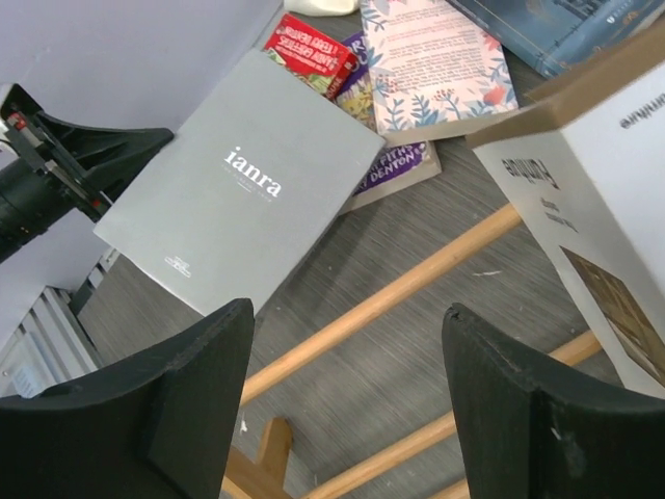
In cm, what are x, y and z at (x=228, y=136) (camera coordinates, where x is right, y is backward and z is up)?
(-9.2, -40.3, 10.0)

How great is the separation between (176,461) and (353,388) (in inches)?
13.89

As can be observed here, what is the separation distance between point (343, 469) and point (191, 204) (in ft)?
0.898

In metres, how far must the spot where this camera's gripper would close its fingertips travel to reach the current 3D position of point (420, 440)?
0.243

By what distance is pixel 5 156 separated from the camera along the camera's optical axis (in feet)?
1.780

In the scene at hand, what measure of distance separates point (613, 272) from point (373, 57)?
352 mm

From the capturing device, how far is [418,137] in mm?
417

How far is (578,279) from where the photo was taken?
9.05 inches

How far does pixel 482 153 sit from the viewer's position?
25.2 cm

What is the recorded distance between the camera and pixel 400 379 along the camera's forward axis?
1.332 feet

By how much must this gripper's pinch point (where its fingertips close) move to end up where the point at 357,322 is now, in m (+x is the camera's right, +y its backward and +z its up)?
(0.013, -0.156, -0.030)

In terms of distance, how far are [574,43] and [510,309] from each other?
0.780 feet

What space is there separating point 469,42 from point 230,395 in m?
0.416

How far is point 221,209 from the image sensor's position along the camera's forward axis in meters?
0.389

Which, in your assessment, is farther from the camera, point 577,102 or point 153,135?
point 153,135

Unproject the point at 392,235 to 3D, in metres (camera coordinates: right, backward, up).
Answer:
(0.060, -0.448, 0.014)

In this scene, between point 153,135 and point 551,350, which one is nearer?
point 551,350

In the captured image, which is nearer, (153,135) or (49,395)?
(49,395)

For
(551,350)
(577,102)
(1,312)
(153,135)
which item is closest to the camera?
(577,102)

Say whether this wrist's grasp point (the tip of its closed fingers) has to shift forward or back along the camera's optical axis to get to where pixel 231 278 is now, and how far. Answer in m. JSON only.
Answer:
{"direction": "forward", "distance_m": 0.228}

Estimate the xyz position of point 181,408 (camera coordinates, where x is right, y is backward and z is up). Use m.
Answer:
(-0.030, -0.090, -0.032)

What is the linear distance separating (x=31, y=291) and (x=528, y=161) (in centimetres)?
74.7

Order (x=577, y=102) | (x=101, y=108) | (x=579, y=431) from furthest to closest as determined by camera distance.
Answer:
(x=101, y=108), (x=577, y=102), (x=579, y=431)

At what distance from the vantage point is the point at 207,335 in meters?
0.110

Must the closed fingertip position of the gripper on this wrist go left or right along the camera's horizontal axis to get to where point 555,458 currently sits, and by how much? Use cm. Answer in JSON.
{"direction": "right", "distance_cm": 2.9}

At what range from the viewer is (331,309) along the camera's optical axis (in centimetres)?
45.9

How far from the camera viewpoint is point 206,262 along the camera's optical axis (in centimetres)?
37.9
